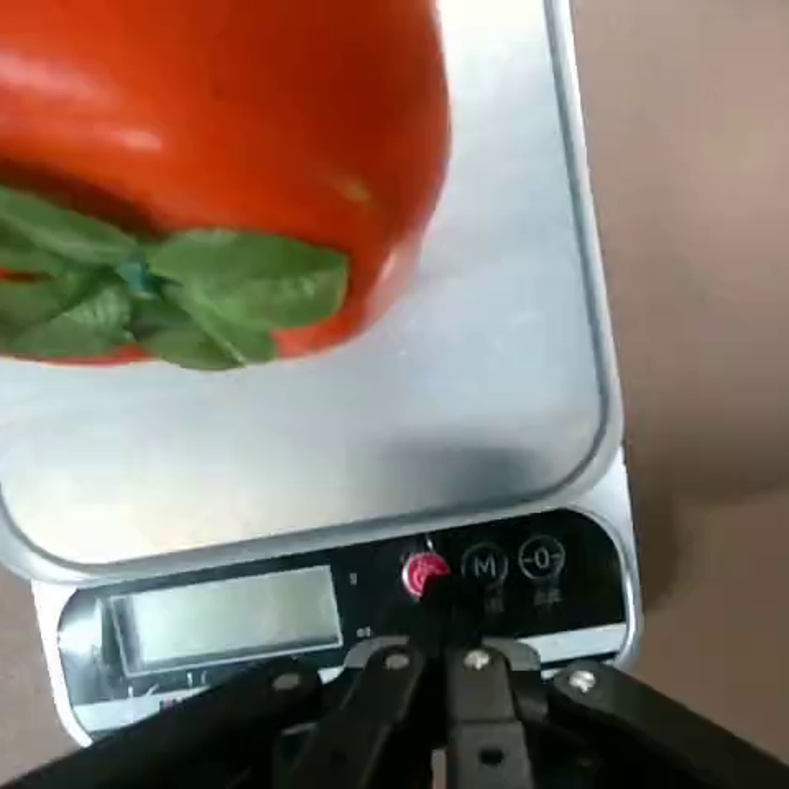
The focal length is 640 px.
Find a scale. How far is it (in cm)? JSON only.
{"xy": [201, 526], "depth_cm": 14.3}
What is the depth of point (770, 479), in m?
0.182
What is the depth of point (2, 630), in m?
0.173
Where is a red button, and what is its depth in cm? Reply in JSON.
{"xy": [424, 566], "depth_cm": 16.1}
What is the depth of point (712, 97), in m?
0.173
